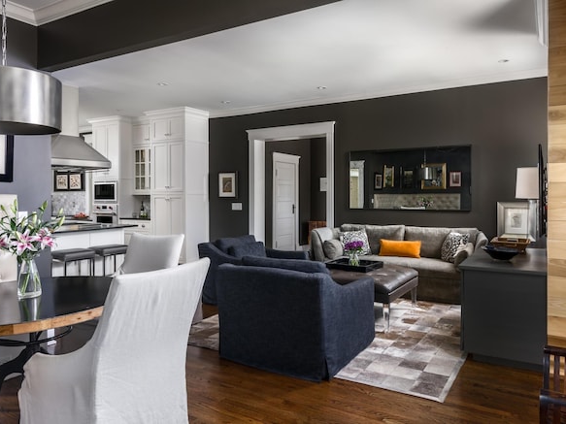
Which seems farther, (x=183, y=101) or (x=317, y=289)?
(x=183, y=101)

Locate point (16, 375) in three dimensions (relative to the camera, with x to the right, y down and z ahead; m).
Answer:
(-1.80, 1.11, 3.03)

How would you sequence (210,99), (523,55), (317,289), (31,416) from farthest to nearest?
(210,99) > (523,55) > (317,289) > (31,416)

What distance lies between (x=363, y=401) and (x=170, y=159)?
18.5 feet

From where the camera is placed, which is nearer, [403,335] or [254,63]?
[403,335]

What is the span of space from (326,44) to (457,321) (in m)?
2.94

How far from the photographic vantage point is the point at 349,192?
645cm

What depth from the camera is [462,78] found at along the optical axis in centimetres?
552

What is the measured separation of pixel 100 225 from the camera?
5.50 metres

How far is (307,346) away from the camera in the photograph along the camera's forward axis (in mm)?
2950

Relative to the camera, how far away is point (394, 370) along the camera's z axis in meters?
3.16

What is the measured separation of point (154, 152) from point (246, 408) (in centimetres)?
577

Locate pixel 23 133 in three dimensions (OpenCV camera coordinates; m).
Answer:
(-1.25, -0.38, 2.16)

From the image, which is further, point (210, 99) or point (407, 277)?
point (210, 99)

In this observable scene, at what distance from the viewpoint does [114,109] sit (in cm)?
733

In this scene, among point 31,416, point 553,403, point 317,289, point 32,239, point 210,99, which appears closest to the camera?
point 553,403

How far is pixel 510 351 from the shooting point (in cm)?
324

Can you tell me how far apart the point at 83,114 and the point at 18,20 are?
4.33 m

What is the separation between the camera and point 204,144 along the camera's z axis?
7.70 metres

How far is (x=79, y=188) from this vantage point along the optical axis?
862cm

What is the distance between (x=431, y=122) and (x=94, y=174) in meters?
6.03

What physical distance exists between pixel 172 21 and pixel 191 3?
189 millimetres

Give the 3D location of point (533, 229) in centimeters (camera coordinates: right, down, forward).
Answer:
(292, 20, 526)
